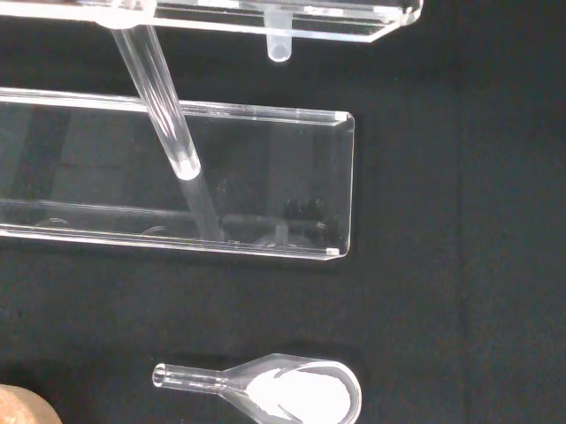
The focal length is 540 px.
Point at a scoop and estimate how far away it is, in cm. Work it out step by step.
Location: (283, 393)
Edge pixels: (168, 388), (361, 388)
Apparent size = 361 - 168 = 193 px
Real size ~ 10.0 cm
Distance from the camera = focal length * real size / apparent size = 540 * 10.0 / 193 = 28.0 cm
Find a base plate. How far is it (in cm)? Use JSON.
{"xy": [292, 176], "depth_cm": 33.0}
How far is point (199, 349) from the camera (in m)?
0.292
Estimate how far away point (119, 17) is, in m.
0.154
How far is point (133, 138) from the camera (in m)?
0.339
